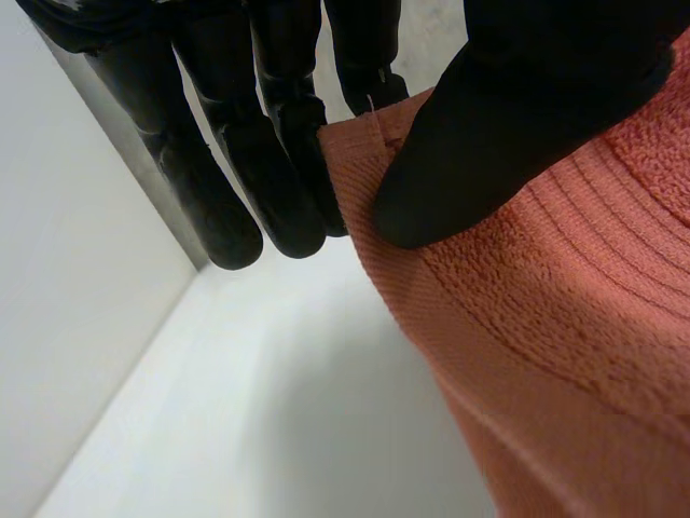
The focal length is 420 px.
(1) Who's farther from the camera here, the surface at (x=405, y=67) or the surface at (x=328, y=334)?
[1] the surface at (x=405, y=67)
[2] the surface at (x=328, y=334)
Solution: [1]
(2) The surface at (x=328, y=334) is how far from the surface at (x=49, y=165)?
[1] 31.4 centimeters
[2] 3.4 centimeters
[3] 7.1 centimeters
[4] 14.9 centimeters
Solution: [1]
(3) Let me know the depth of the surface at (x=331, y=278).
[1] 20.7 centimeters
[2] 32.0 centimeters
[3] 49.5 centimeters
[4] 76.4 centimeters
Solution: [2]
